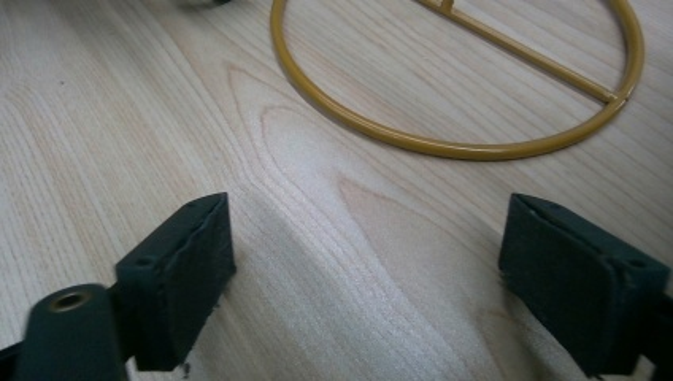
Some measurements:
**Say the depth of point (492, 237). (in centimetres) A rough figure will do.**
11

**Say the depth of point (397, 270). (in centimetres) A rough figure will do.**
11

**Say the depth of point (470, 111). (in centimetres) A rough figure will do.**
13

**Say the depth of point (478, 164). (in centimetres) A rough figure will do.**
12

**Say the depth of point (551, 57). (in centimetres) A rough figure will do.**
15

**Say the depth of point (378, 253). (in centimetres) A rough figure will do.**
11

